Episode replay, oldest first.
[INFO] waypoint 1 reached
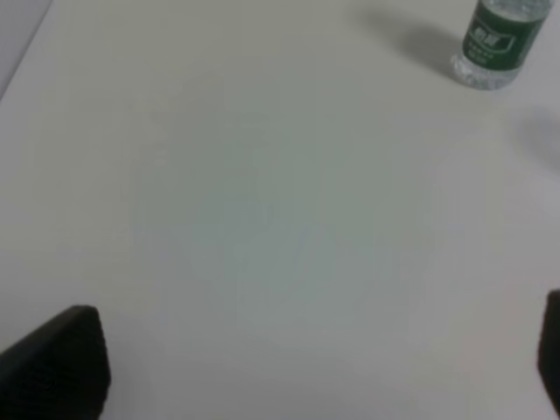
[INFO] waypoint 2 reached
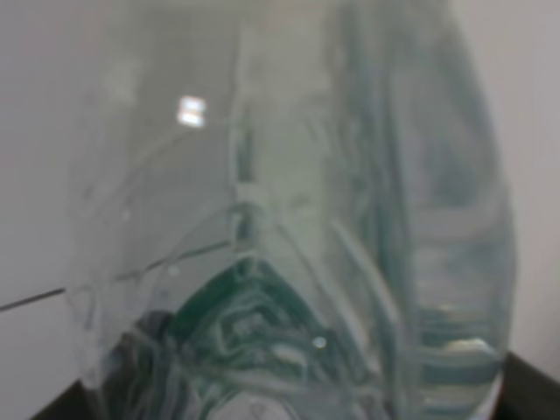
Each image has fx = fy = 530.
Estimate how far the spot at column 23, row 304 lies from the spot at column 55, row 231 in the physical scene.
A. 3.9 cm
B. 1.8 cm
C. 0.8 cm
A
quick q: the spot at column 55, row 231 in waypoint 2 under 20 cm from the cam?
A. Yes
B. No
B
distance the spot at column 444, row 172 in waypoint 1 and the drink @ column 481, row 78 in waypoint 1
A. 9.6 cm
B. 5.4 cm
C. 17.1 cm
A
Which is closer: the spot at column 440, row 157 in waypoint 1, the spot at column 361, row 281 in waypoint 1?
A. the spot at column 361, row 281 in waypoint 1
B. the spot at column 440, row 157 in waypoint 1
A
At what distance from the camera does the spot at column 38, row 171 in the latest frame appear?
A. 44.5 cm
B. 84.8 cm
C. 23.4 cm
C
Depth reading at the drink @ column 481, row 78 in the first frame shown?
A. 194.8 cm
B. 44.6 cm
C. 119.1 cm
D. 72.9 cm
B
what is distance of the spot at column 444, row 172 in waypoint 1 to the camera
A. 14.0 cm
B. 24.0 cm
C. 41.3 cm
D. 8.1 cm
C
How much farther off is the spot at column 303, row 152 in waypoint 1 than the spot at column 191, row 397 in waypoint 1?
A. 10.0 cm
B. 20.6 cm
A
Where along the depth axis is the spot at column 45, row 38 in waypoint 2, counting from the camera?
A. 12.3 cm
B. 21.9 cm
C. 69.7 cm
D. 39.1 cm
B
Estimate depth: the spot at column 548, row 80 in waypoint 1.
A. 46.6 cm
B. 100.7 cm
A
